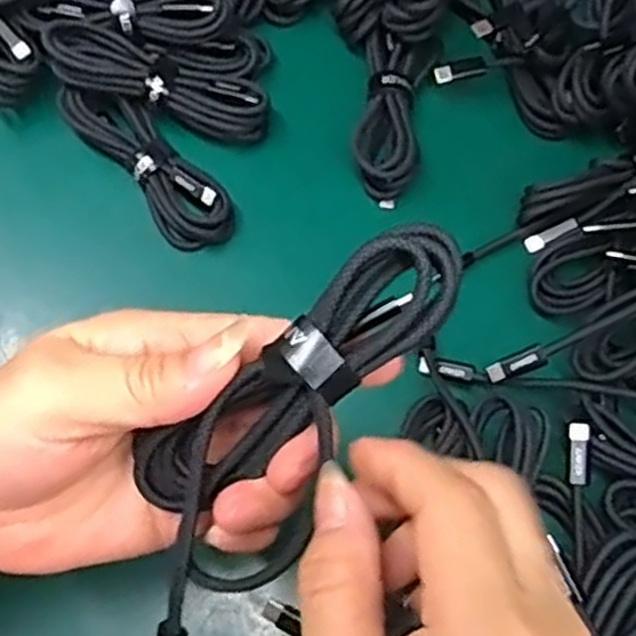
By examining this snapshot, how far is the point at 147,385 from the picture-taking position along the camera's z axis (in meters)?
0.215

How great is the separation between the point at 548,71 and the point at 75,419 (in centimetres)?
30.8

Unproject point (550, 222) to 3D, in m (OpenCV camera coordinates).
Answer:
(0.114, -0.047, 0.389)

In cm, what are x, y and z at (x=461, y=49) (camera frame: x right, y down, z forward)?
(7.7, -14.3, 42.5)

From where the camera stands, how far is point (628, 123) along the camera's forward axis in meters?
0.399

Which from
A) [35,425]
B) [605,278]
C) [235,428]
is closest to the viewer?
[35,425]

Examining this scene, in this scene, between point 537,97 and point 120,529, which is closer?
point 120,529

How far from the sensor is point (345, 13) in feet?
1.382

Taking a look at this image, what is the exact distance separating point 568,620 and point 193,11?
1.105 feet

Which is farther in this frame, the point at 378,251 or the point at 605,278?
the point at 605,278

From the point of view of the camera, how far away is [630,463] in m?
0.325

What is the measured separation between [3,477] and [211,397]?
2.44 inches

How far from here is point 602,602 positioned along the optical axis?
29.2cm

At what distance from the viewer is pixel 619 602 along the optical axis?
291 millimetres

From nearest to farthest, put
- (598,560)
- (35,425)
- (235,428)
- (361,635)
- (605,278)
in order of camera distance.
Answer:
1. (361,635)
2. (35,425)
3. (235,428)
4. (598,560)
5. (605,278)

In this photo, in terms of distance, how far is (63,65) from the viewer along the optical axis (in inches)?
15.60

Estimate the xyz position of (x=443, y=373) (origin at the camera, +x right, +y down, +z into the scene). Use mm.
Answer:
(58, 26, 365)

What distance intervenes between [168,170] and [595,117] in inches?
8.44

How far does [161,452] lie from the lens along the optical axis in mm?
233

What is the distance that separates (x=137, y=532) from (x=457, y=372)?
17.2cm

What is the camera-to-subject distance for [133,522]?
0.245m

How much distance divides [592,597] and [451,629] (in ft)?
0.483
